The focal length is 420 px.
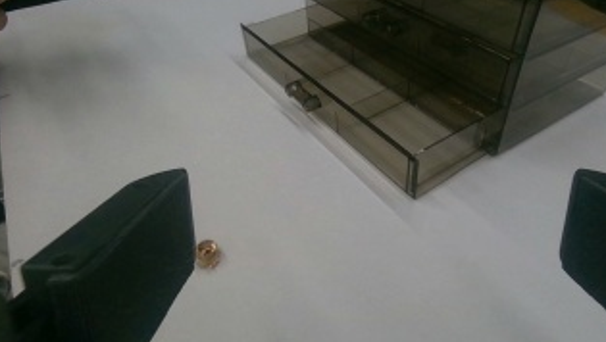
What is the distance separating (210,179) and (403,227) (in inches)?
4.82

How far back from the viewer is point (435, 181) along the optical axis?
0.805ft

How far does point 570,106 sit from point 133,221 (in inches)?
12.19

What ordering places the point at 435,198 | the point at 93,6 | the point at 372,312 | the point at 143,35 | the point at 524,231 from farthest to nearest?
the point at 93,6, the point at 143,35, the point at 435,198, the point at 524,231, the point at 372,312

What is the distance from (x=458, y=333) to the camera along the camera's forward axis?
0.599ft

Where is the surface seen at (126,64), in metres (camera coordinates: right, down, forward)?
(-0.162, -0.099, 0.394)

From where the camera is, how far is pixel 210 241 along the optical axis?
8.63 inches

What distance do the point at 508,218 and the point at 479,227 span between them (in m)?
0.02

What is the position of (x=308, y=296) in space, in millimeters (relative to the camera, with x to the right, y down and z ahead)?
(3, 60, 202)

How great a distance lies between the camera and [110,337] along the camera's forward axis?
0.07 metres

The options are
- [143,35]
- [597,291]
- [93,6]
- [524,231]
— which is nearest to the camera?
[597,291]

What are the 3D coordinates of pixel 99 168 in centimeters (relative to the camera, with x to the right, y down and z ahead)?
(-13.3, -0.2, 28.3)

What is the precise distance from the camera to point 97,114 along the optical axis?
13.06 inches

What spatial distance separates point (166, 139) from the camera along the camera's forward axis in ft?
0.99

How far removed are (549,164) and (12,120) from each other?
1.268 feet

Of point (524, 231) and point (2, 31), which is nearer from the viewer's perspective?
point (524, 231)

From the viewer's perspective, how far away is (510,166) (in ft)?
0.85

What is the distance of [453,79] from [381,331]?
169 mm

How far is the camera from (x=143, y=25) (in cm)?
45.9

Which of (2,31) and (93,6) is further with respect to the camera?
(93,6)

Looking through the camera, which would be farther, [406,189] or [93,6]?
[93,6]

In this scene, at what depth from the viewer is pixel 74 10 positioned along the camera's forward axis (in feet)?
1.64

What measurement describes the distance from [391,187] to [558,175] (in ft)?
0.34
